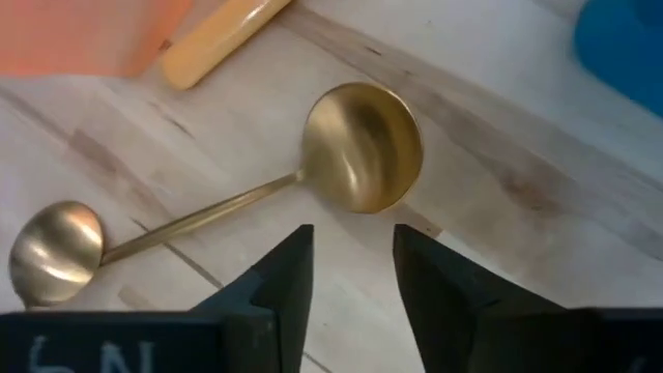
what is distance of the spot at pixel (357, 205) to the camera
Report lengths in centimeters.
12.8 centimeters
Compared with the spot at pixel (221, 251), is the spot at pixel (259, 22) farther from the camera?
no
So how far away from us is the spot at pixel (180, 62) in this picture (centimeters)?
14.8 centimeters
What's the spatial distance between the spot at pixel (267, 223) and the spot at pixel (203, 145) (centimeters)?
4.7 centimeters
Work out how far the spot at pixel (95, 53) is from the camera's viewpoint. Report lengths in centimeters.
15.2 centimeters
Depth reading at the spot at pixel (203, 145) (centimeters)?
15.8 centimeters
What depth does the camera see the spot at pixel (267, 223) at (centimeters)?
15.5 centimeters
